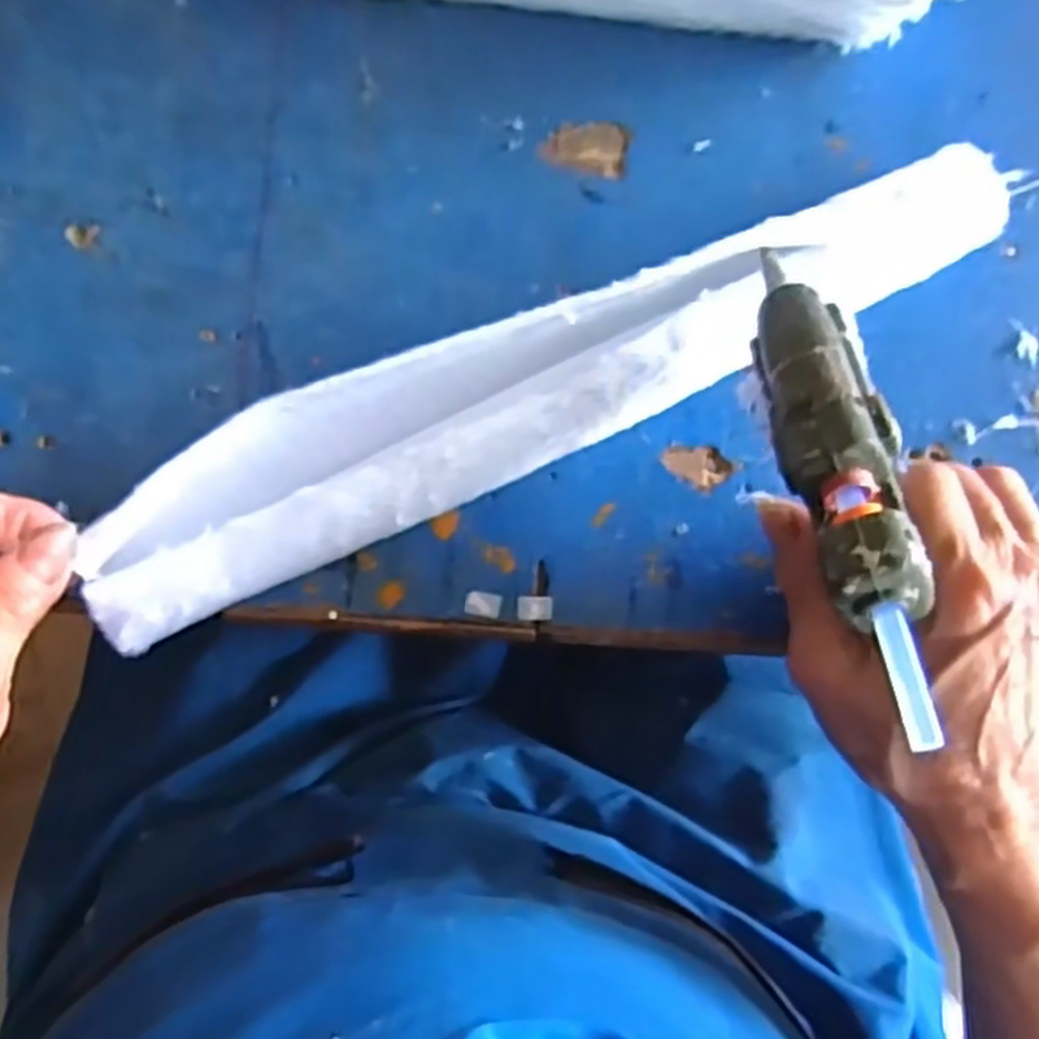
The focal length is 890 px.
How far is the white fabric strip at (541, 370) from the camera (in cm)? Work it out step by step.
Edge pixels: (78, 584), (993, 162)
True size ≈ 34.6 cm
Size in pixels = √((993 - 78)² + (584 - 162)²) = 1008 px
Depth = focal length × true size / size in pixels = 890 × 34.6 / 1008 = 30.5 cm
